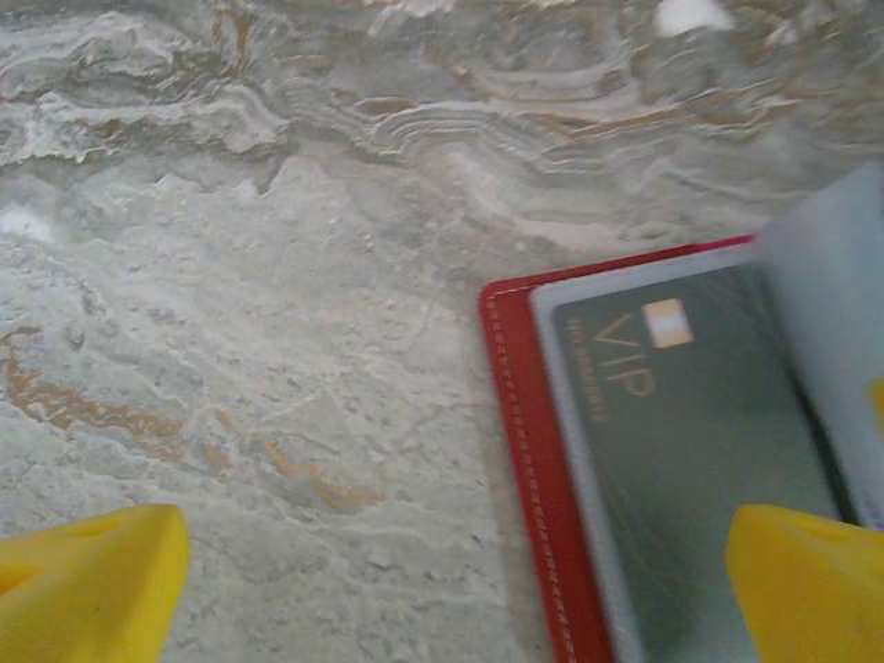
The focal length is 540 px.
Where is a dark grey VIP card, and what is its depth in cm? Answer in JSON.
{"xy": [688, 428], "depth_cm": 12.3}
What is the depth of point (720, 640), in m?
0.115
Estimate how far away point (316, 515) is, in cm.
13.1
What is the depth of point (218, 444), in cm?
13.6
